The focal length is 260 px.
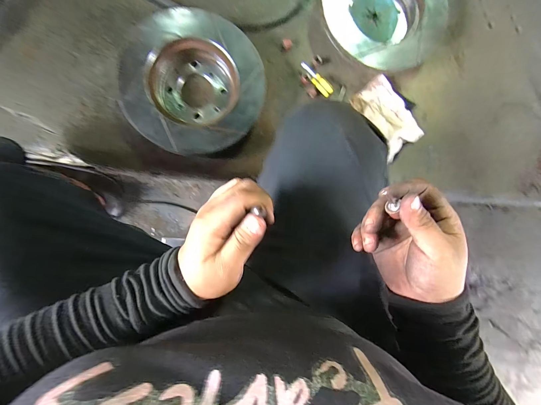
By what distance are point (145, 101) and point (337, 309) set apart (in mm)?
445

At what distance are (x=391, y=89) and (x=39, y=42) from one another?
676 mm

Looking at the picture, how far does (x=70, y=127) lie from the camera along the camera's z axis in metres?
0.472

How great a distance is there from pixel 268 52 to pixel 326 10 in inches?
5.45

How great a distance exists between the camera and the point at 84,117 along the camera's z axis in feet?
1.558

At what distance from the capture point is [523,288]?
33.99 inches

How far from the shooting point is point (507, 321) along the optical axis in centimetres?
85.8

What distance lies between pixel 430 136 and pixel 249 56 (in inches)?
16.28

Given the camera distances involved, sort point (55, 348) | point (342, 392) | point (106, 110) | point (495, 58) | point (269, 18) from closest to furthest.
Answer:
point (342, 392) < point (55, 348) < point (106, 110) < point (269, 18) < point (495, 58)

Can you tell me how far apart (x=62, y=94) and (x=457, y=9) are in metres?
0.826

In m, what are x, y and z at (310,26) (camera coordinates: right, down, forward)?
(0.082, -0.362, 0.531)

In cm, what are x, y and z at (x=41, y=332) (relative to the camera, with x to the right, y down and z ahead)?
(-18.2, 10.3, 20.6)

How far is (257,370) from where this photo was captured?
0.489 ft

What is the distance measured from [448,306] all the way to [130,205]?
73.0 centimetres

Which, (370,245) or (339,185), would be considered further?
(339,185)

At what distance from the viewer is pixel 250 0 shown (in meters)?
0.524

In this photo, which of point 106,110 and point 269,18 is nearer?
point 106,110

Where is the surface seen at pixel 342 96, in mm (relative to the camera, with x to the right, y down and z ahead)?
(149, -220, 535)

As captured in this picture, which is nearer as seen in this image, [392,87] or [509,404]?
[509,404]

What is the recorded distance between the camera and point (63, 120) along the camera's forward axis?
1.550 ft

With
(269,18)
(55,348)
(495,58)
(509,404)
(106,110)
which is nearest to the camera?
(55,348)

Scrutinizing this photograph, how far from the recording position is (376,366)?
162 millimetres

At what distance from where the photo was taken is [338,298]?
283 mm
